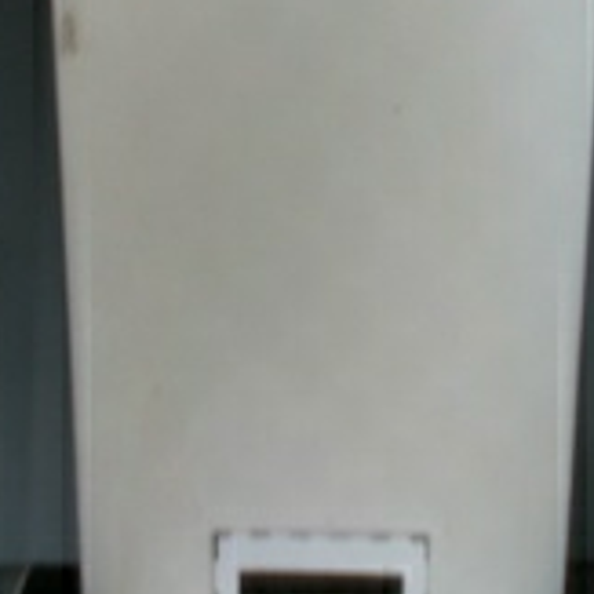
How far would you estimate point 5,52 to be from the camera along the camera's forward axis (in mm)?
194

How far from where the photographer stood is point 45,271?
20.7 centimetres

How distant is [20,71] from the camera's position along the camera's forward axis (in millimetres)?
195

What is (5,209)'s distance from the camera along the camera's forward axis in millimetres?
202

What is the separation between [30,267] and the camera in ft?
0.675

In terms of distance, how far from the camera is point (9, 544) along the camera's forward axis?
22.1 centimetres

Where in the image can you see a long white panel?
(315, 224)

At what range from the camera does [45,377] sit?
0.698 ft
